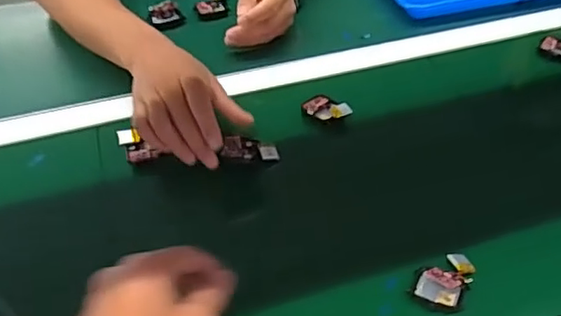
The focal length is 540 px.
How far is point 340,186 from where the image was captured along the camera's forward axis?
2.477ft

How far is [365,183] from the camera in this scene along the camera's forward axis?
2.579 feet

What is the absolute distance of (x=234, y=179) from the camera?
2.249 feet

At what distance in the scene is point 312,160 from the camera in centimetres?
73.7

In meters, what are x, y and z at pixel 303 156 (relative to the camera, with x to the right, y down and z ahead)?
(0.035, 0.001, 0.730)

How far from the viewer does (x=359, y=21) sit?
0.80m

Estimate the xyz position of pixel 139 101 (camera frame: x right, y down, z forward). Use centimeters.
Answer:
(-13.5, -5.2, 58.8)

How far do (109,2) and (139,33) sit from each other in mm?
72

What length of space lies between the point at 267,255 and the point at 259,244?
17 mm

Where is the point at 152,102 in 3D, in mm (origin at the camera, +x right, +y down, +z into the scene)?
(-120, -50, 571)

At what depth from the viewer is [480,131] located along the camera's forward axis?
33.27 inches

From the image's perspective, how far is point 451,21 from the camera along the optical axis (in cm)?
76.7

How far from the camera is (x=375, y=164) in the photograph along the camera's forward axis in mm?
799

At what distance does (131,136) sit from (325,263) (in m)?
0.27

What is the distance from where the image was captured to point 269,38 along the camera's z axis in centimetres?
72.5
